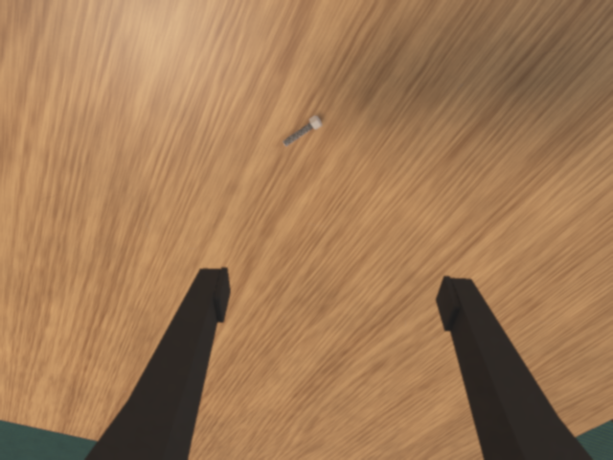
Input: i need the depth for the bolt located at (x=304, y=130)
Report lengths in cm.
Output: 22.1 cm, roughly.
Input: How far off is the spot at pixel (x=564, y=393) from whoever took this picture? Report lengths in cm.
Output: 39.2 cm from the camera.
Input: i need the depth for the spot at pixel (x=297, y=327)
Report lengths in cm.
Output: Looks like 33.3 cm.
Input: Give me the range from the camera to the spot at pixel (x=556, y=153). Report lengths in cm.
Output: Roughly 23.4 cm.
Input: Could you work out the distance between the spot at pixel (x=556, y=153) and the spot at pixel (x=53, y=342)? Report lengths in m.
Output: Somewhere around 0.403 m.
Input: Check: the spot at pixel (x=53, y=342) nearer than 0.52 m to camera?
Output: yes
